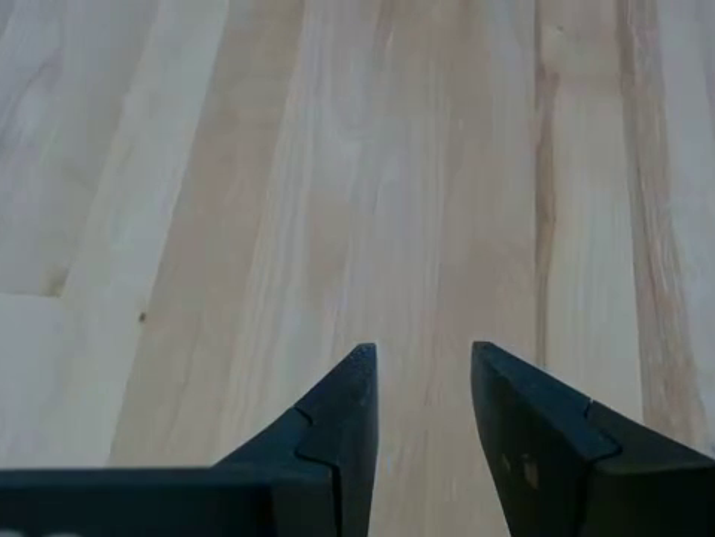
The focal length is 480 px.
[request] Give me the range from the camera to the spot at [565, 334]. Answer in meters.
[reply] Estimated at 0.218 meters.
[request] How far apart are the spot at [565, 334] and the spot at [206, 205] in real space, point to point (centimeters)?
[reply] Estimated: 18.9 centimeters.
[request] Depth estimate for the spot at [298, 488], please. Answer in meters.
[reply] Depth: 0.042 meters.
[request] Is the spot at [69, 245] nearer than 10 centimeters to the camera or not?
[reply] Nope
